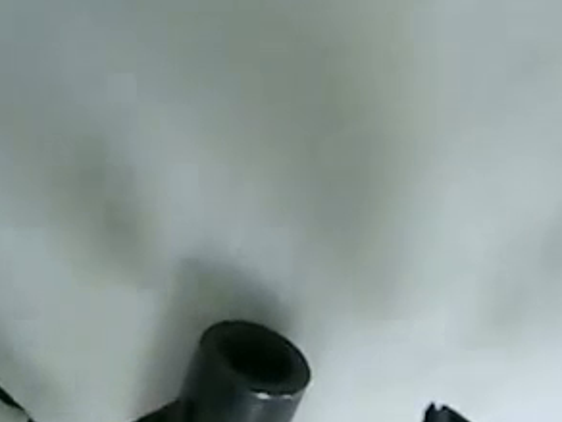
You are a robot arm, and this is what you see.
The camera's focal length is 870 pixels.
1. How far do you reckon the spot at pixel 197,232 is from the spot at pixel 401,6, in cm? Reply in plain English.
The distance of the spot at pixel 197,232 from the spot at pixel 401,6 is about 4.6 cm.
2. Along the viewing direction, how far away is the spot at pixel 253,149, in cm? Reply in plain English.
The spot at pixel 253,149 lies at roughly 13.2 cm from the camera.
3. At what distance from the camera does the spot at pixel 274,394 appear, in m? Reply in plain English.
The distance between the lens and the spot at pixel 274,394 is 0.123 m.
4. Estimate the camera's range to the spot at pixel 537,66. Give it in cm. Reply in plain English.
The distance between the lens and the spot at pixel 537,66 is 12.2 cm.
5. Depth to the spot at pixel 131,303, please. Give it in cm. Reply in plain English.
The depth of the spot at pixel 131,303 is 14.6 cm.
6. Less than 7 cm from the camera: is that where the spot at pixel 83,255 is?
nope
